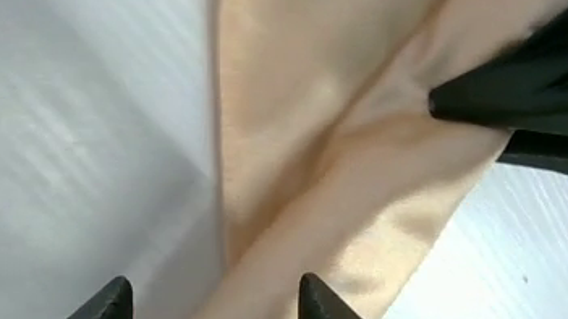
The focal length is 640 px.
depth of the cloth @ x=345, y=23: 209 mm
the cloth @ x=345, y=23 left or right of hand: right
